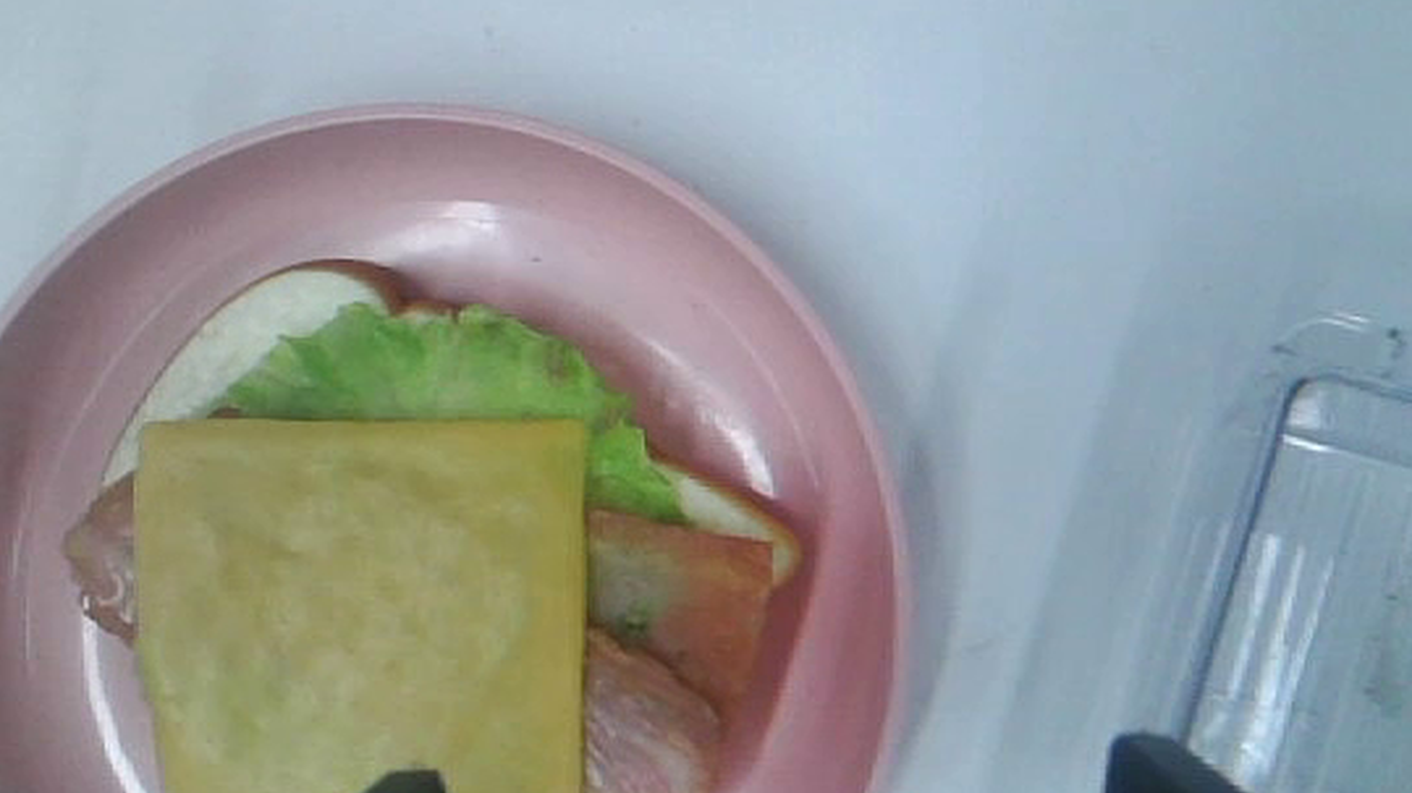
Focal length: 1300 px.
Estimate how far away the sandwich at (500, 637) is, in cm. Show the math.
Physical size ≈ 14.2 cm
Endpoints: (114, 454), (722, 742)
Apparent size = √((722 − 114)² + (742 − 454)²) = 673 px
Distance = focal length × physical size ÷ apparent size = 1300 × 14.2 ÷ 673 = 27.4 cm
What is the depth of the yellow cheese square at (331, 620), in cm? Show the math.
Physical size ≈ 8.8 cm
Endpoints: (138, 619), (581, 622)
Apparent size = √((581 − 138)² + (622 − 619)²) = 443 px
Distance = focal length × physical size ÷ apparent size = 1300 × 8.8 ÷ 443 = 25.8 cm
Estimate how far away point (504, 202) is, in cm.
28.0
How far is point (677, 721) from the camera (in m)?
0.254
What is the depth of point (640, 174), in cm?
25.8
